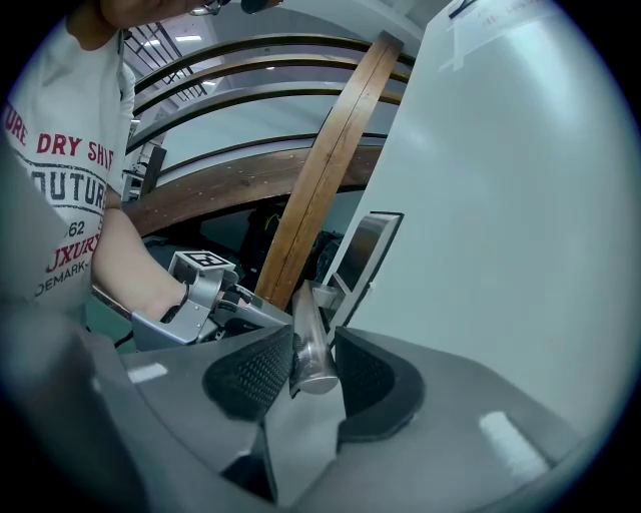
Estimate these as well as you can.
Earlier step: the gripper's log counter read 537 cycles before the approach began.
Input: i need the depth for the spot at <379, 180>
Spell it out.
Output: Twenty-three centimetres
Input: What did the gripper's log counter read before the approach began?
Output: The log counter read 537 cycles.
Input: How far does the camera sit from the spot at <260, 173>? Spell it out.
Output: Sixty-one centimetres
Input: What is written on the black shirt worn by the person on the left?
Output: The shirt is white, not black, and its lettering includes the words "DRY" and "LUXURY".
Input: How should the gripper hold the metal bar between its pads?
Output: Firmly, with both pads around it
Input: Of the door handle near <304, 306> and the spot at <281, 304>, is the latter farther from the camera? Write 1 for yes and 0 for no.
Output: 1
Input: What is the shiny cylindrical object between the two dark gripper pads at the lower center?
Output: A metal handle
